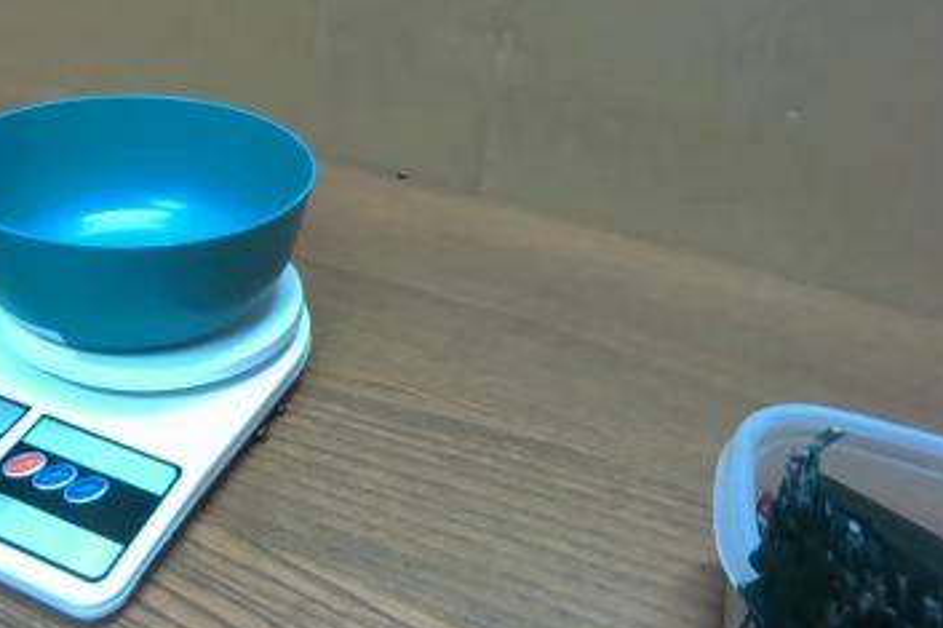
Is 400 mm more than the distance from the fingertips to the tub seen at (893, 444)? (yes/no) Yes
